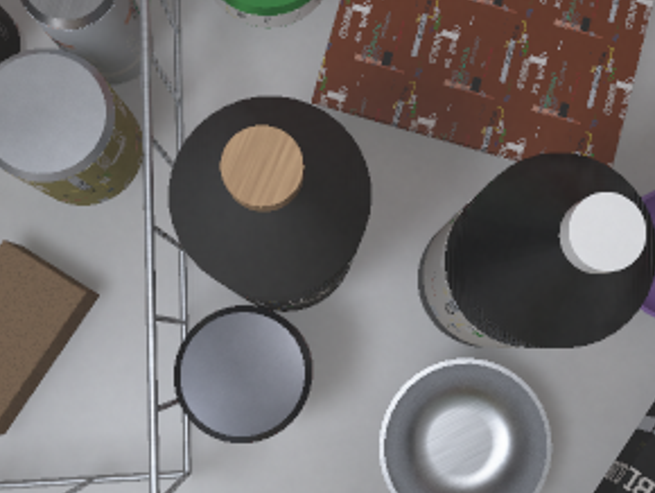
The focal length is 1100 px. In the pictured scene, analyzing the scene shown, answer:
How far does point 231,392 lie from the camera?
600 millimetres

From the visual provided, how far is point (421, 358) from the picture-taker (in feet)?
2.336

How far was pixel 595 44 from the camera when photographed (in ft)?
2.368

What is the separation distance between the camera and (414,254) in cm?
71.8

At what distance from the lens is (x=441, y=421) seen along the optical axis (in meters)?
0.705

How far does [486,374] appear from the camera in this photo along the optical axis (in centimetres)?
69.2

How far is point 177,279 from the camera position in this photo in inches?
28.16
